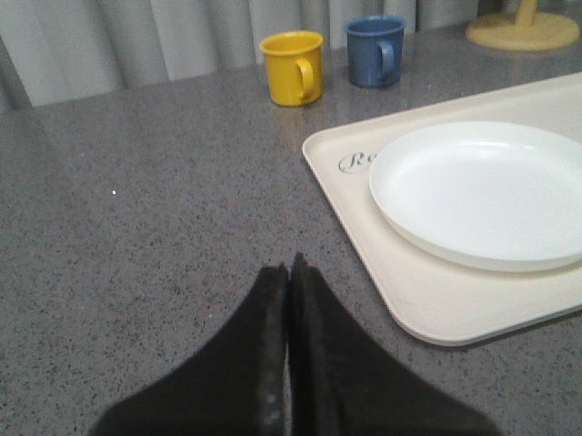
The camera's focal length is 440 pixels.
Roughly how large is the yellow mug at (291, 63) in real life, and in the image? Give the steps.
Physical span ~ 9.7 cm
Opposite edges: (291, 32), (291, 105)
Span in pixels = 105 - 32 = 73 px
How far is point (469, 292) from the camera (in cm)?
29.1
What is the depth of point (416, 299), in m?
0.291
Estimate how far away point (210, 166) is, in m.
0.467
